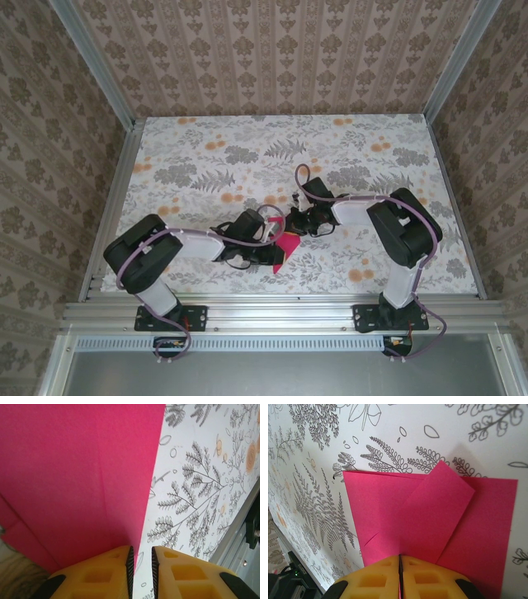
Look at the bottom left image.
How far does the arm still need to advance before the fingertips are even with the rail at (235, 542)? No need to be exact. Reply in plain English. To be level with the rail at (235, 542), the gripper must still advance 12 cm.
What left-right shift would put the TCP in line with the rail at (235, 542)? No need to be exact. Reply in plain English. The left/right gap between the gripper fingers and the rail at (235, 542) measures 13 cm to the right.
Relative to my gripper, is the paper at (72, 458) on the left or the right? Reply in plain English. In the photo, the paper at (72, 458) is found to the left of the gripper.
